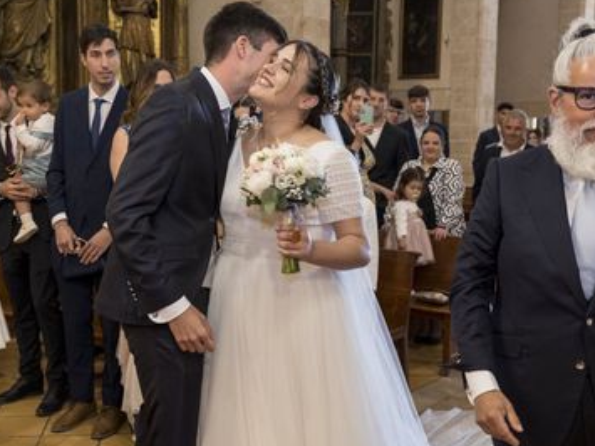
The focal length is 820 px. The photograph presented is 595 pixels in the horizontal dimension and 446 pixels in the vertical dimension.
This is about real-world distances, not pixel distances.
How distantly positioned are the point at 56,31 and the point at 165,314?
739cm

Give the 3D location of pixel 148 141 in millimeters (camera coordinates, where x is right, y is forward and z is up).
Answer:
(-446, 2430, 242)

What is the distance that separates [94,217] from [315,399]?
208 cm

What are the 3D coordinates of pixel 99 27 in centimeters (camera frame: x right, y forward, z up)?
(-99, 408, 98)

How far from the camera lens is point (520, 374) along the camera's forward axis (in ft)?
6.76

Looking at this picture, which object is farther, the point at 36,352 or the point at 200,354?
the point at 36,352

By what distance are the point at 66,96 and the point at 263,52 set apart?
1.95 m

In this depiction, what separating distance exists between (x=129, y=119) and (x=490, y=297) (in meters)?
2.35

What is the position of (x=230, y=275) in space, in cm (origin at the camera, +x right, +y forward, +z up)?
(-22, 265, -17)

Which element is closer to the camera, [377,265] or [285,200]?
[285,200]

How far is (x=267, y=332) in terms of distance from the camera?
102 inches

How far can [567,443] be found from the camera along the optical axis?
2.06 meters

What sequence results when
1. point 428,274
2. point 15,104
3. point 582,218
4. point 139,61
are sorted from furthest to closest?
1. point 139,61
2. point 428,274
3. point 15,104
4. point 582,218

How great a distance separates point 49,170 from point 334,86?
7.21ft

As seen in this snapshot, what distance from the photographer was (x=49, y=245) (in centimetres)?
451

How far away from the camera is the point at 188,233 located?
8.15ft

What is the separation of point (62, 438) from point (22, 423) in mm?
341

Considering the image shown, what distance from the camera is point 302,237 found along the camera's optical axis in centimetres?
233

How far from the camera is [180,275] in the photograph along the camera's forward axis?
2.46 metres

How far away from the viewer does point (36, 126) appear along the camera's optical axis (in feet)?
15.3

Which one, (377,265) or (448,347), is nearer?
(377,265)

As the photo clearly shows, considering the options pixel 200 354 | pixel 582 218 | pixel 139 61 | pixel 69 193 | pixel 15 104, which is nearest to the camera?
pixel 582 218

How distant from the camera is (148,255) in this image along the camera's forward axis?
2382 millimetres
